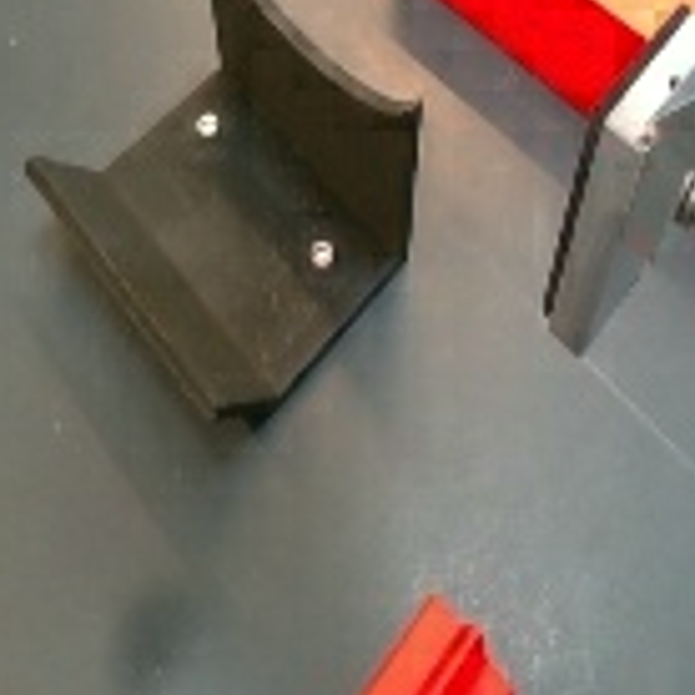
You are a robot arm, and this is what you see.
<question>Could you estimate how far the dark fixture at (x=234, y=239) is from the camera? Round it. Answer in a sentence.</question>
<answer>The dark fixture at (x=234, y=239) is at a depth of 34 centimeters.</answer>
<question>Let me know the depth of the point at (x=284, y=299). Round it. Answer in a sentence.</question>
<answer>As far as I can tell, the point at (x=284, y=299) is 33 centimeters from the camera.</answer>
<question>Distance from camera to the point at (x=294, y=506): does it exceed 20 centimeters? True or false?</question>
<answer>True</answer>
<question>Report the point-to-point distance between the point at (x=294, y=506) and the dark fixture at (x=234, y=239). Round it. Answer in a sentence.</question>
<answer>The actual distance between the point at (x=294, y=506) and the dark fixture at (x=234, y=239) is close to 9 centimeters.</answer>
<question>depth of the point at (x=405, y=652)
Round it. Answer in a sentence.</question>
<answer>The depth at the point at (x=405, y=652) is 26 centimeters.</answer>
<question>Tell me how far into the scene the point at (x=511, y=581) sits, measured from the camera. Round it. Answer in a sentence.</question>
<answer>The point at (x=511, y=581) lies at roughly 29 centimeters from the camera.</answer>
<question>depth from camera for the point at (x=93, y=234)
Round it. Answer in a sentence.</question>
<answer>From the lens, the point at (x=93, y=234) is about 30 centimeters away.</answer>
